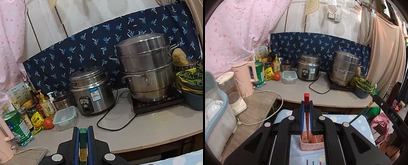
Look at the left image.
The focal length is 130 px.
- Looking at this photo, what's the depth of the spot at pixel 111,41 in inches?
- approx. 36.9 inches
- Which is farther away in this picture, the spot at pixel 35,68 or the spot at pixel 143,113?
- the spot at pixel 35,68
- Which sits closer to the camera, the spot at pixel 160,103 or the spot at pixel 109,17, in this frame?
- the spot at pixel 160,103
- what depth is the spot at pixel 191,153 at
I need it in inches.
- approx. 13.9 inches
